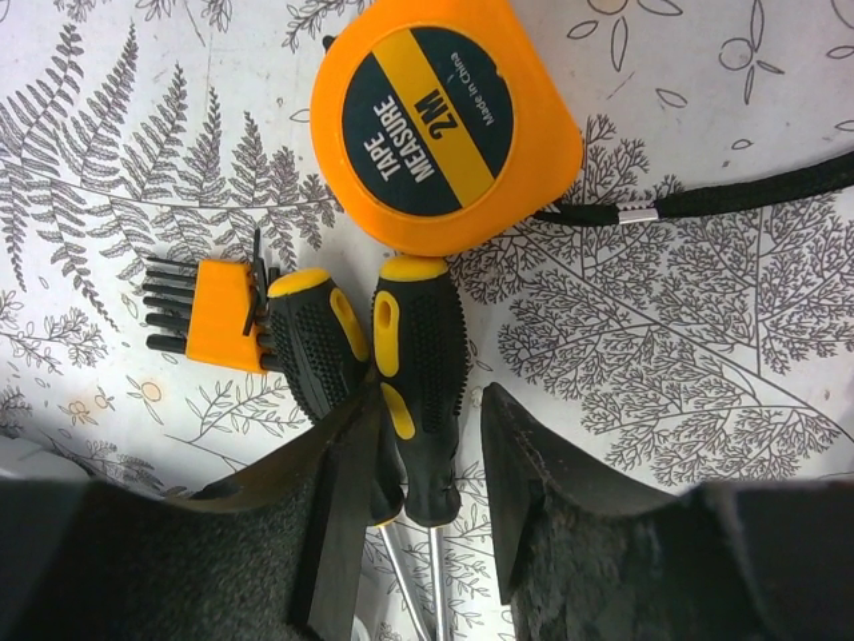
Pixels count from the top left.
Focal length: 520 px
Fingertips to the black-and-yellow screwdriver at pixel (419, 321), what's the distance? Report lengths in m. 0.028 meters from the fingertips.
